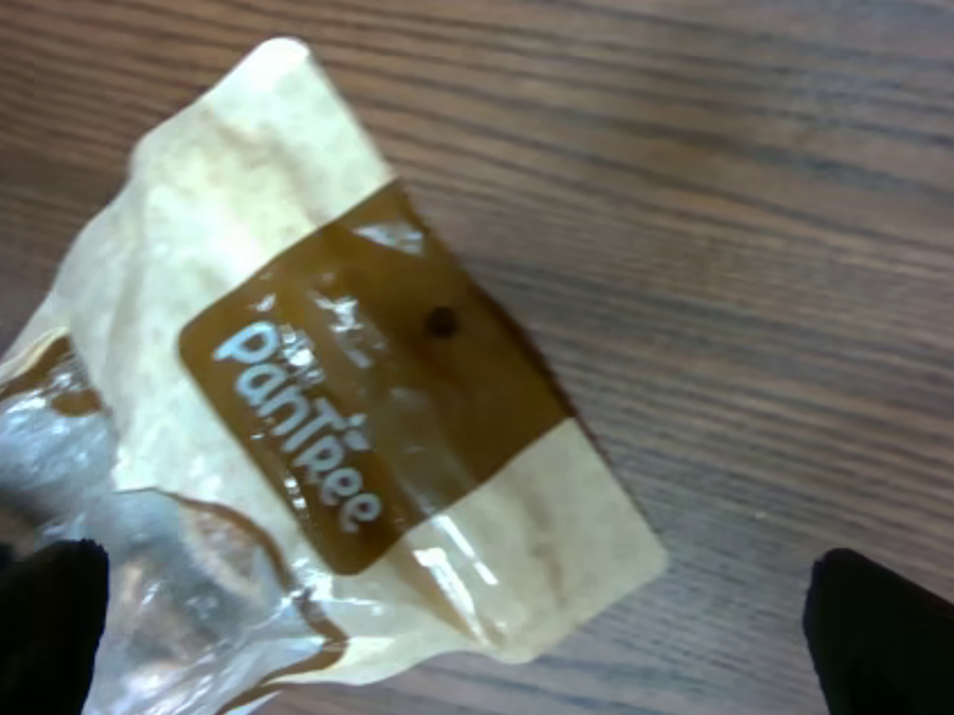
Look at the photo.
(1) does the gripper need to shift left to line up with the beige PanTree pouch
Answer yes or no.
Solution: Yes
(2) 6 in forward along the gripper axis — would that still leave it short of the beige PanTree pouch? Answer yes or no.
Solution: No
